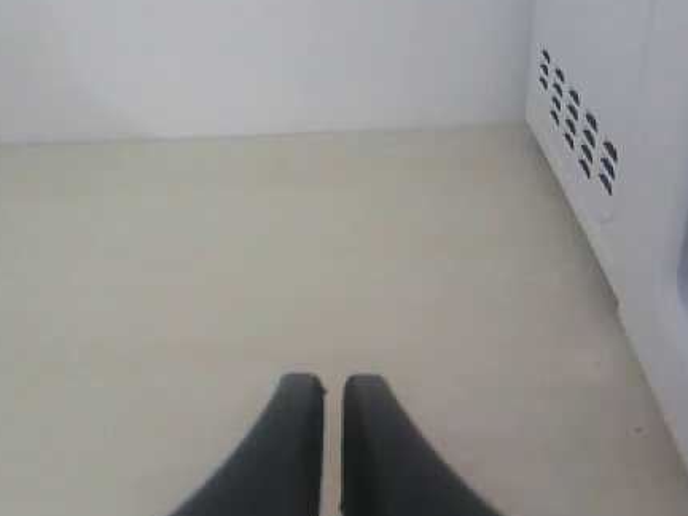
Question: Depth to pixel <456, 54>, please. (in inches)
Answer: 24.2

Question: I want to know how far pixel <524, 335> is from the camera. (in inches)
Answer: 17.1

Question: Which is the more faraway one, pixel <231, 85> or pixel <125, 241>?
Answer: pixel <231, 85>

Question: Find the depth of pixel <660, 145>. (in inches)
Answer: 13.6

Question: Of pixel <180, 422> and pixel <534, 45>, which lies nearer to the camera?
Answer: pixel <180, 422>

